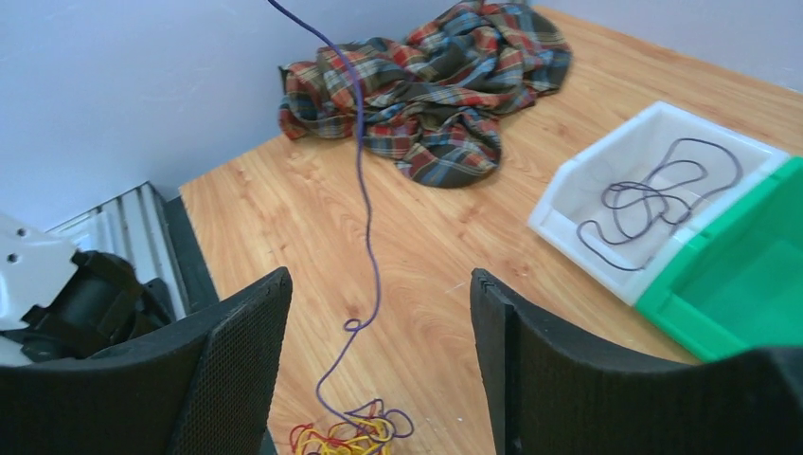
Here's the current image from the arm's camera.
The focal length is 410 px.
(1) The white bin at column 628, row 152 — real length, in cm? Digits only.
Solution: 18.6
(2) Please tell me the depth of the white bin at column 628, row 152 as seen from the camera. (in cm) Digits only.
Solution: 41.8
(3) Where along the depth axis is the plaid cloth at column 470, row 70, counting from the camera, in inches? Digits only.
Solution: 21.3
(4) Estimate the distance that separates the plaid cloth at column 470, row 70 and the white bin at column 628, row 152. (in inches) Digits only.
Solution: 9.0
